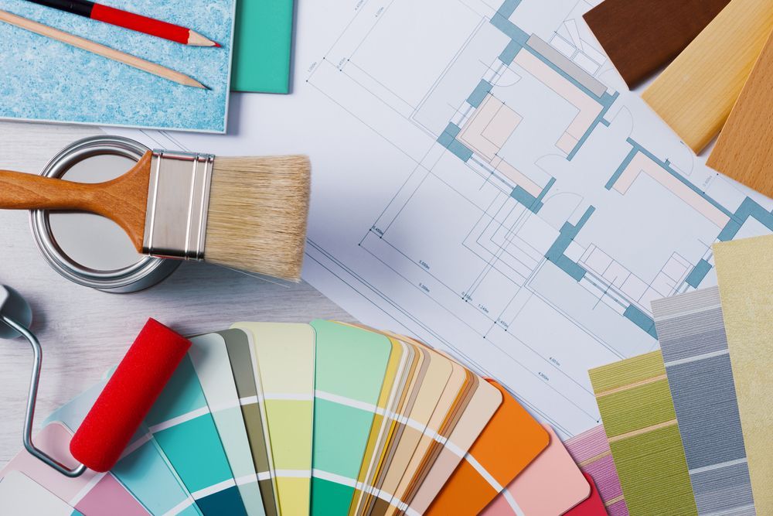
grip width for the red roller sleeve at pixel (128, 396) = 0.032 m
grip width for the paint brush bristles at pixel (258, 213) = 0.068 m
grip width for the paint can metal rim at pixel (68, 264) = 0.098 m
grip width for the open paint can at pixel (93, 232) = 0.097 m
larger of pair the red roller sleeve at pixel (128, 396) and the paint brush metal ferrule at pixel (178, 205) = the red roller sleeve
